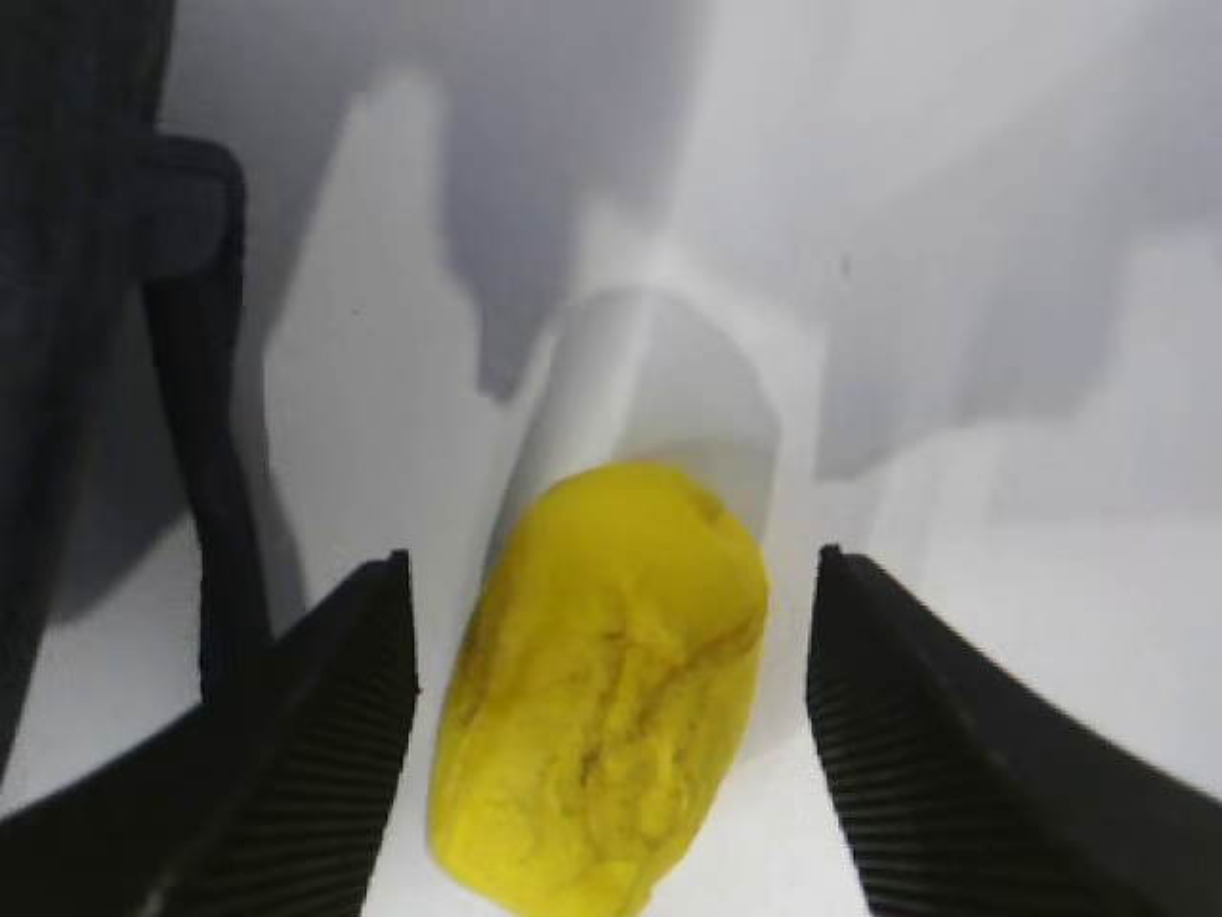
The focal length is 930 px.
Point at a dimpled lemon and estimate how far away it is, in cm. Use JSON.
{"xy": [604, 682], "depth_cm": 12.4}
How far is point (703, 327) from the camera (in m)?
0.155
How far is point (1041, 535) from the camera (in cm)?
14.6
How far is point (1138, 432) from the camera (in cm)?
14.1
